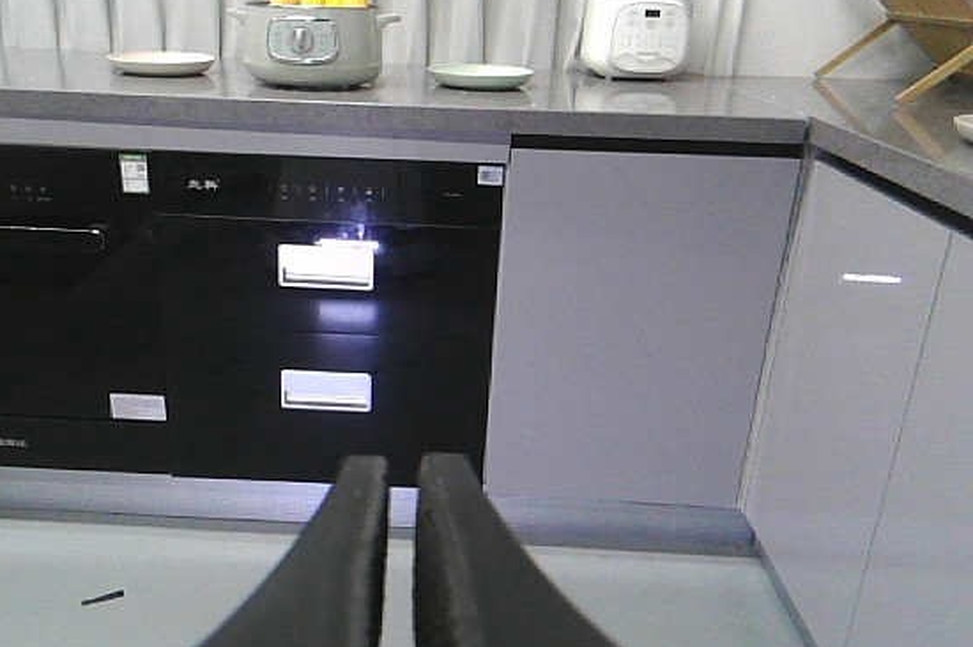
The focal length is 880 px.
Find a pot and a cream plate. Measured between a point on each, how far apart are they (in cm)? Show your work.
Pot: at (294, 45), depth ≈ 143.6 cm
Cream plate: at (130, 62), depth ≈ 157.5 cm
Difference in the image plane ≈ 31.1 cm
Depth difference = 157.5 − 143.6 = 13.9 cm
Distance = √(difference in the image plane² + depth difference²) = √(31.1² + 13.9²) = 34.1 cm
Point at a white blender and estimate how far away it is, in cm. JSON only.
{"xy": [641, 2], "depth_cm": 168.4}
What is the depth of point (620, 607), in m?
1.548
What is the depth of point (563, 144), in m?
1.394
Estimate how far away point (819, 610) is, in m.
1.347
